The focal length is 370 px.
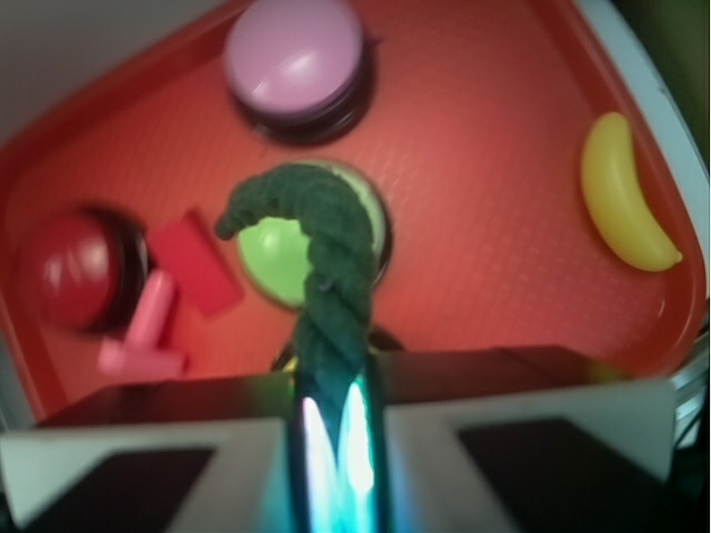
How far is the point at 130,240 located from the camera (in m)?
0.215

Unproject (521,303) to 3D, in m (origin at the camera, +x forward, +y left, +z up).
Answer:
(0.203, -0.103, -0.018)

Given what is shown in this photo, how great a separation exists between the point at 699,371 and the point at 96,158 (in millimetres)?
391

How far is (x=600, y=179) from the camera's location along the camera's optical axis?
181mm

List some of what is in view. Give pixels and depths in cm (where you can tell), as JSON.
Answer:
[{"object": "rope", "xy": [322, 267]}, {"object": "green button", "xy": [278, 252], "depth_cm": 18.6}]

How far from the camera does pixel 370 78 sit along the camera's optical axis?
8.27 inches

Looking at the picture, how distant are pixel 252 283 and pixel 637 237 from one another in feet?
0.689

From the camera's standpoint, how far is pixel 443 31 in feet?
0.678

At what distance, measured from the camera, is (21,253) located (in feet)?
0.681

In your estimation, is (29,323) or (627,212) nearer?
(627,212)

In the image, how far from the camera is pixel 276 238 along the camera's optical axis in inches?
7.32

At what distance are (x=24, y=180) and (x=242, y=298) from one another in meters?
0.178

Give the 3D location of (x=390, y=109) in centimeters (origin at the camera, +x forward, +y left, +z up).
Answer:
(20.9, -3.0, 9.4)

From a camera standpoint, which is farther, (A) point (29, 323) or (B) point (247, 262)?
(A) point (29, 323)

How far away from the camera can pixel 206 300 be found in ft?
0.716

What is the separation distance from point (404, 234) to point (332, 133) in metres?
0.071

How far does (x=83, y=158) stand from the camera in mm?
229
